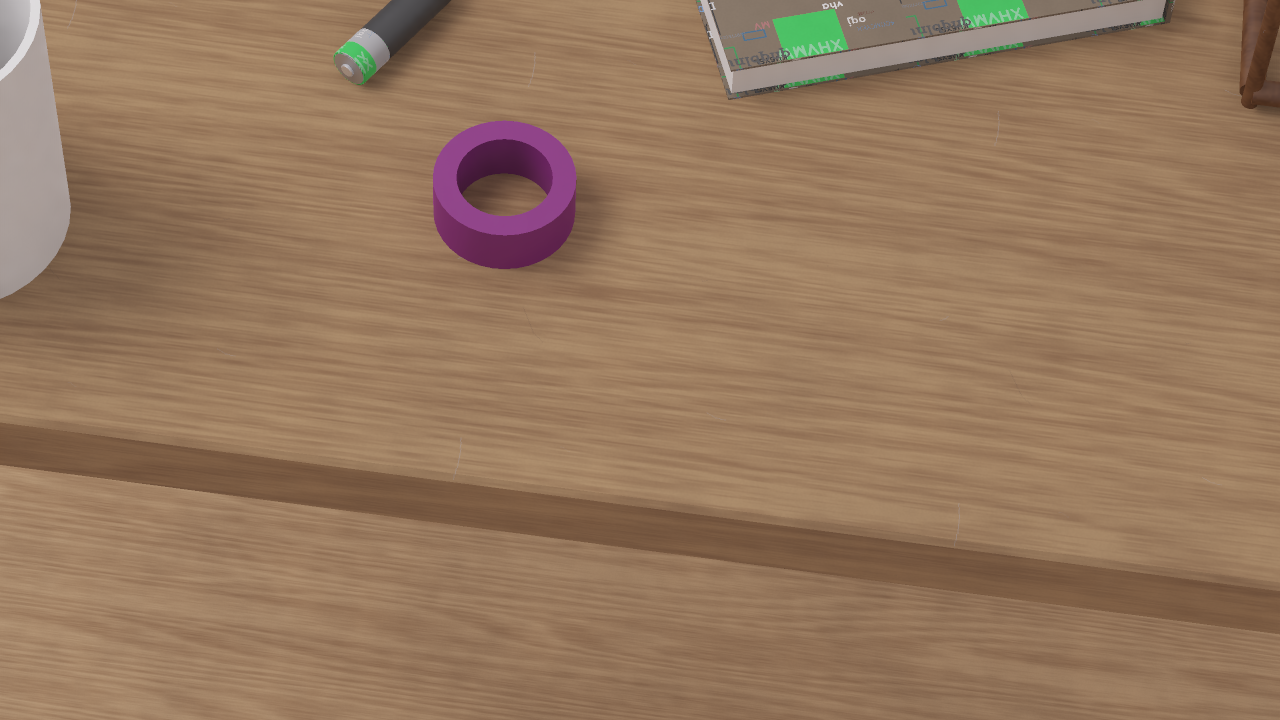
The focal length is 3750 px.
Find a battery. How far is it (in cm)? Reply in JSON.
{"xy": [384, 37], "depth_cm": 128.2}
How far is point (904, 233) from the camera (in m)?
1.260
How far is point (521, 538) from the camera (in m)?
2.114
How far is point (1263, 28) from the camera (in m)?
1.261
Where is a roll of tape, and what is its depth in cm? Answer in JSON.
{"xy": [504, 157], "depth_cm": 126.1}
